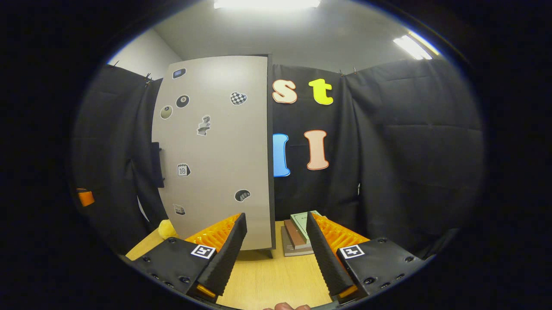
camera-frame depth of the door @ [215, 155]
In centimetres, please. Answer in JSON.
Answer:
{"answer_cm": 32.3}
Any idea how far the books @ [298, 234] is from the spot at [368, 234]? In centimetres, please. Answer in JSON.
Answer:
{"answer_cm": 56.9}
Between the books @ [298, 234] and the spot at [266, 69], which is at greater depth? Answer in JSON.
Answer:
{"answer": "books @ [298, 234]"}
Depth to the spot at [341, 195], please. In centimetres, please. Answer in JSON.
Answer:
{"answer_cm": 91.0}
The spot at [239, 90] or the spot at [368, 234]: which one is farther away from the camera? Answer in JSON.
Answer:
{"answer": "spot at [368, 234]"}
